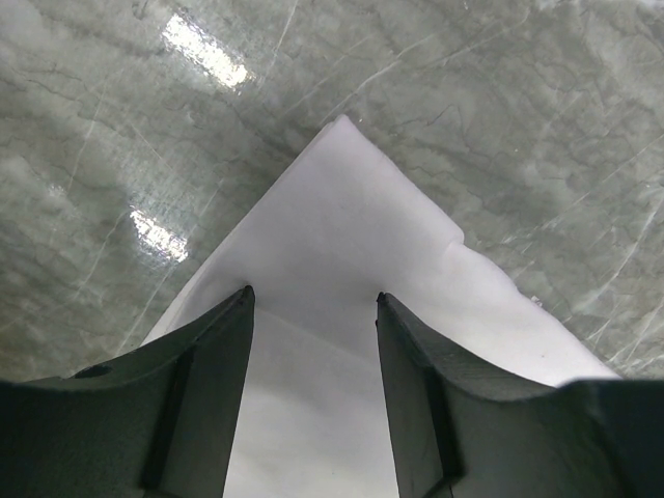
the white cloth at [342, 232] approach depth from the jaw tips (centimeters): 2
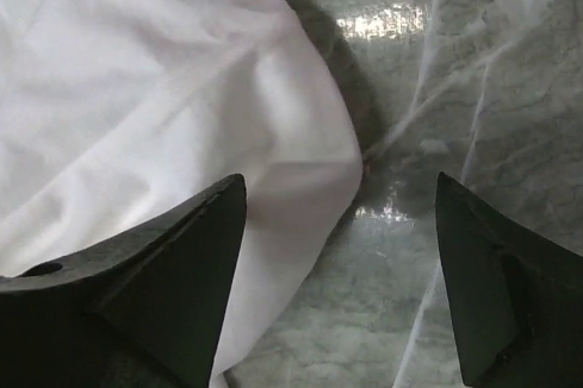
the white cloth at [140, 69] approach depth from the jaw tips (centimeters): 3
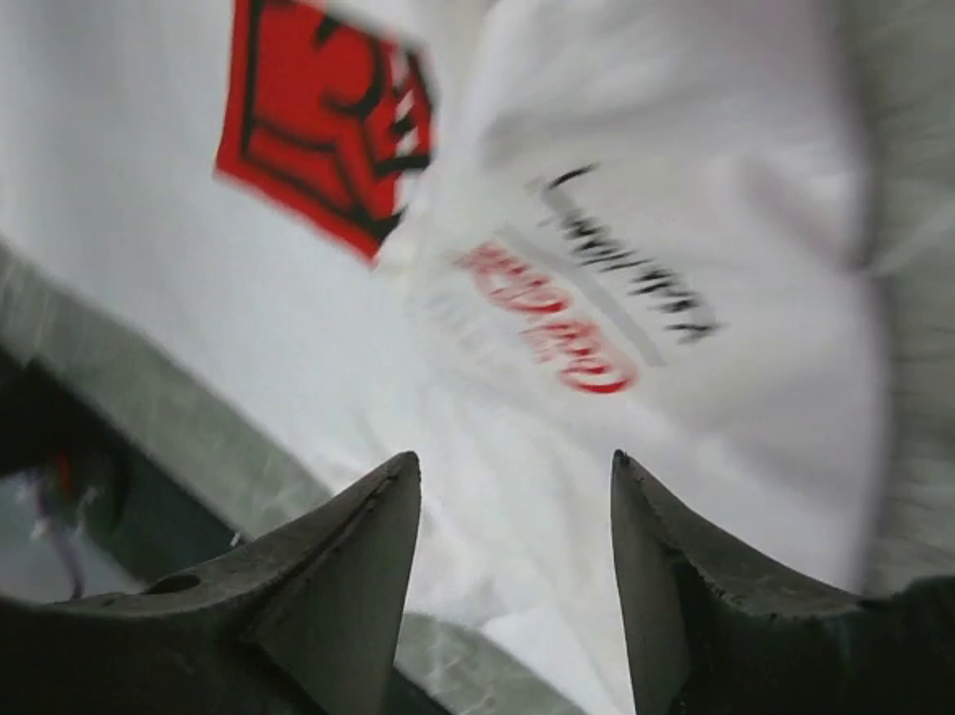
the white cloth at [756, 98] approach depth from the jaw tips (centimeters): 9
